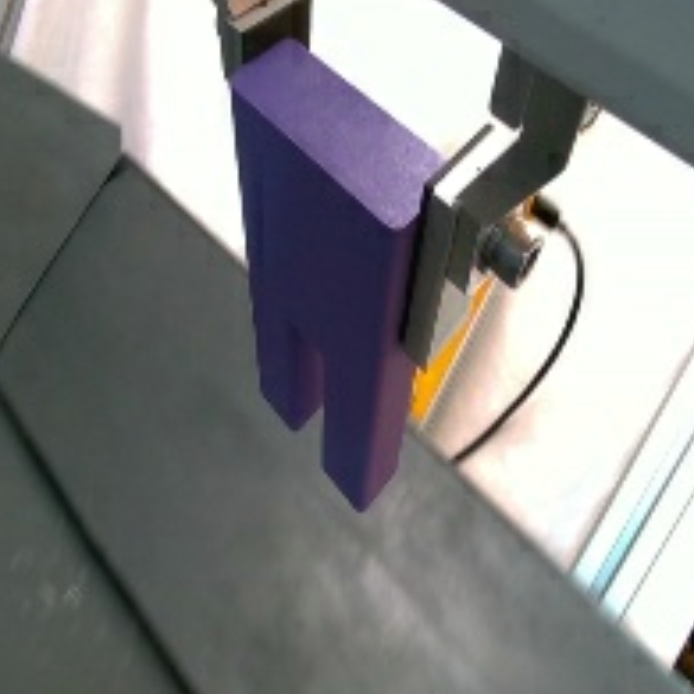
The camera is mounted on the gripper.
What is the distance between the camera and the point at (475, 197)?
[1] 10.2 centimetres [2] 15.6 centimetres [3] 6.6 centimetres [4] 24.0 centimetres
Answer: [1] 10.2 centimetres
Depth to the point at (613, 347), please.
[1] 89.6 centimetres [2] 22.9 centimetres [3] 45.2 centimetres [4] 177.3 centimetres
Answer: [3] 45.2 centimetres
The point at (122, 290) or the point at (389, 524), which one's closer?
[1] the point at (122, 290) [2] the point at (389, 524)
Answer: [2] the point at (389, 524)
